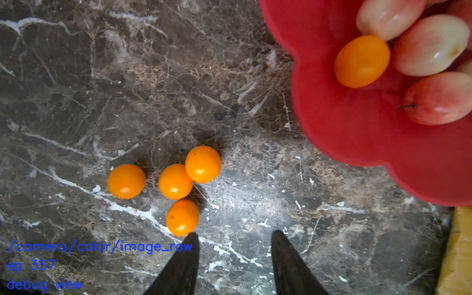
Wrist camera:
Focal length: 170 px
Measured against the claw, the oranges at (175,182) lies left.
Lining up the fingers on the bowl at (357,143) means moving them nine centimetres right and four centimetres up.
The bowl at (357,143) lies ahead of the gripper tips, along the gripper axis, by four centimetres.
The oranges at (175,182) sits sixteen centimetres from the camera.
